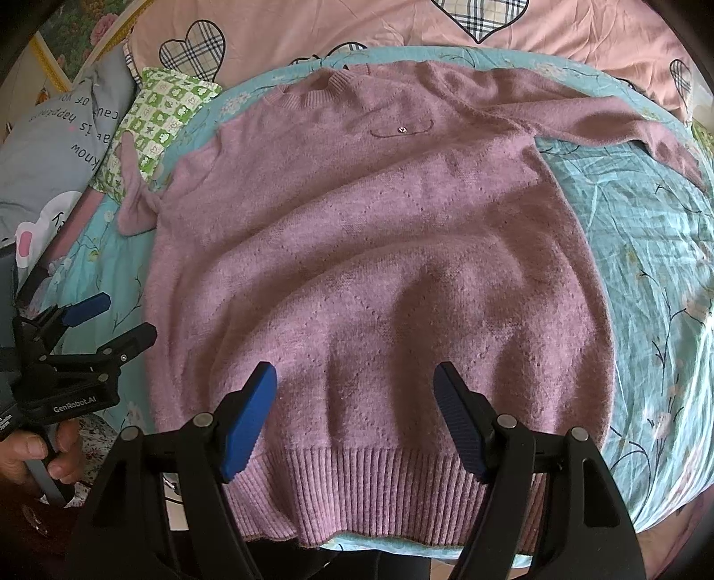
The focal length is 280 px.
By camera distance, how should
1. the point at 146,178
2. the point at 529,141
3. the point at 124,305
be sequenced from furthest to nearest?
the point at 146,178 > the point at 124,305 > the point at 529,141

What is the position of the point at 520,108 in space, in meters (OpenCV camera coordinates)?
(0.206, -0.237, 0.234)

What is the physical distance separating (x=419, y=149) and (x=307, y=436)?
27.3 centimetres

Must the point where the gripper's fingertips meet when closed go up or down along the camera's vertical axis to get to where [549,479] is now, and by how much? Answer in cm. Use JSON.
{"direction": "down", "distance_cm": 2.2}

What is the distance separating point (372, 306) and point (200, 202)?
260 mm

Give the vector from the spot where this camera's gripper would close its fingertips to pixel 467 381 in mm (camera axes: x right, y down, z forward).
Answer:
(64, 12, 16)

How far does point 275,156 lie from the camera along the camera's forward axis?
294 mm

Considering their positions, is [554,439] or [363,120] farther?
[363,120]

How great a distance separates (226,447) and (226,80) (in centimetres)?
69.6

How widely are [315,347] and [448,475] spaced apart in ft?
0.40

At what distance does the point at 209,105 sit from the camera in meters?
0.43

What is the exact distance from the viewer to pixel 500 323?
5.82 inches

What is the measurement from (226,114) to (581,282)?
1.946 ft

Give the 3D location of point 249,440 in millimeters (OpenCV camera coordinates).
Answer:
(-35, 48, 78)

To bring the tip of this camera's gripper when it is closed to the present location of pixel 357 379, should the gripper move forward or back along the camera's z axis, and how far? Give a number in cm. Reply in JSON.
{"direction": "forward", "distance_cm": 4.4}

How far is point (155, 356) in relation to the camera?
0.21 m

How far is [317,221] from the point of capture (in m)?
0.23

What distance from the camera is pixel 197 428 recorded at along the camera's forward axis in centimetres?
6.8

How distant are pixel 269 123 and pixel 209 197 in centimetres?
15.4

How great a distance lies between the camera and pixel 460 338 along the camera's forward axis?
0.15m

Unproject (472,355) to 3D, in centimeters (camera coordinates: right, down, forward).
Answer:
(6.9, 3.4, 14.8)

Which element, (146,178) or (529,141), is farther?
(146,178)

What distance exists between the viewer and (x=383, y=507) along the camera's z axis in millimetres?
142

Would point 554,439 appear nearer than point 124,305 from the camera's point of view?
Yes

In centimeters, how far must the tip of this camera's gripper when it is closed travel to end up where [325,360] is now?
6.0

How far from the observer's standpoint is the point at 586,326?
13.1cm

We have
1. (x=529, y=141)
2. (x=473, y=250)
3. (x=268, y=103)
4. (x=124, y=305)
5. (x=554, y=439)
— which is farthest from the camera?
(x=268, y=103)
